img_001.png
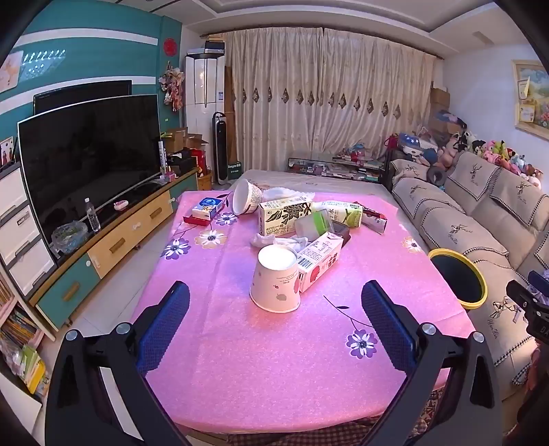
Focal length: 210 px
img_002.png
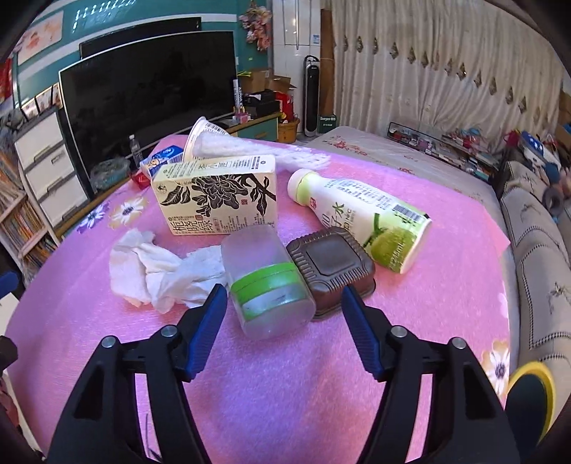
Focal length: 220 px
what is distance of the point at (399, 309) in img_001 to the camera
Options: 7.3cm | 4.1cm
7.3cm
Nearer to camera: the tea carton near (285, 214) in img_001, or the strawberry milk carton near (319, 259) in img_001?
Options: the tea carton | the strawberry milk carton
the strawberry milk carton
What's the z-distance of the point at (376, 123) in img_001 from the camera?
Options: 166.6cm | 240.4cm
240.4cm
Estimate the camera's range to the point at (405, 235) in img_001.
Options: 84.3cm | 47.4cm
47.4cm
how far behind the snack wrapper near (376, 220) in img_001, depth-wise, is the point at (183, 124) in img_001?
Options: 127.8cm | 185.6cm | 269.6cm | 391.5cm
185.6cm
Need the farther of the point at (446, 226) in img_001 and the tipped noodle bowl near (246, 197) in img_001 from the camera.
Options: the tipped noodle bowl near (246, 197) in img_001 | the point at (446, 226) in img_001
the point at (446, 226) in img_001
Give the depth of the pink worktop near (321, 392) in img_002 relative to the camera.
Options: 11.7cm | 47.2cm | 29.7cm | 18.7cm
11.7cm
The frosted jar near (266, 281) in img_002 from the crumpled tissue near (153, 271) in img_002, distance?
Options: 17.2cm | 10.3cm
10.3cm
